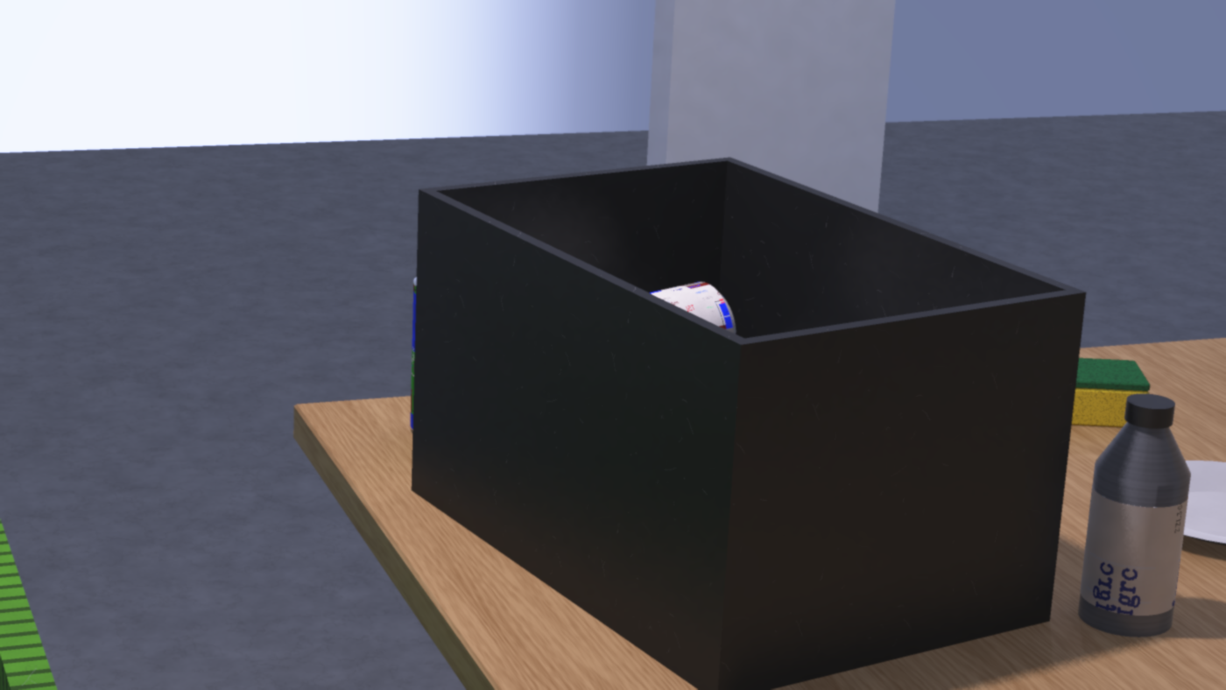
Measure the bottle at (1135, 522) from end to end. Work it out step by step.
Physical span ≈ 15.4 cm
Opposite edges: (1122, 635), (1152, 394)
Span in pixels = √((1152 - 1122)² + (635 - 394)²) = 243 px
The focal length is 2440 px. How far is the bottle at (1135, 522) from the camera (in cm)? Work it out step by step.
Distance from the camera = focal length · physical span / span in pixels = 2440 · 15.4 / 243 = 154.6 cm
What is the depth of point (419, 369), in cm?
169.3
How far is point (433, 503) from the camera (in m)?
1.701
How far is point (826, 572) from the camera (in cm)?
144.3
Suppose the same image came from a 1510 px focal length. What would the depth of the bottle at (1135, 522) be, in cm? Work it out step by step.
Distance from the camera = focal length · physical span / span in pixels = 1510 · 15.4 / 243 = 95.7 cm
